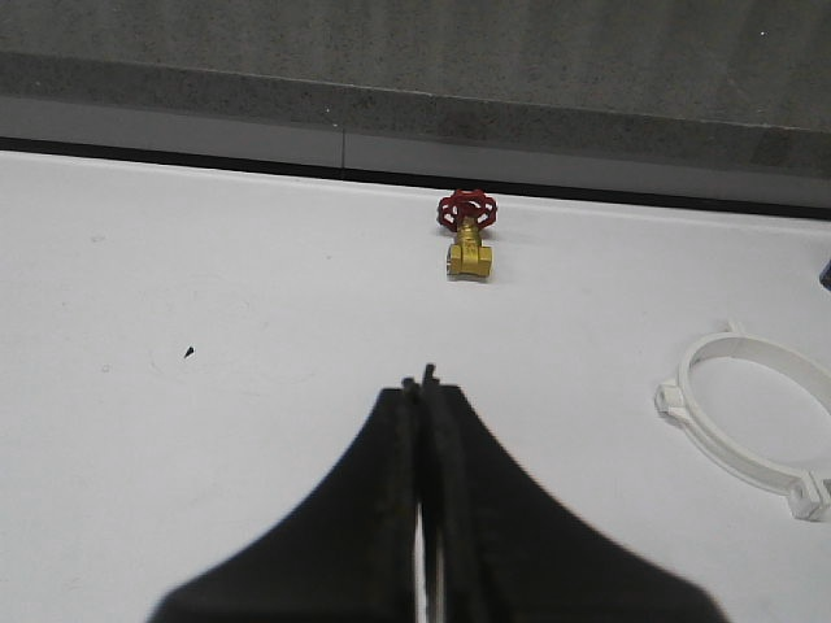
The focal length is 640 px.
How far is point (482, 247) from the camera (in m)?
0.519
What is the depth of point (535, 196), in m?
0.626
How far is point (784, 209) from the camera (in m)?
0.633
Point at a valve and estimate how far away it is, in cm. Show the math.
Location: (469, 210)
Edges: (467, 191), (467, 273)
Size in the image = 273 − 191 = 82 px
Physical size ≈ 7.1 cm
Depth = focal length × physical size ÷ size in the image = 640 × 7.1 ÷ 82 = 55.4 cm
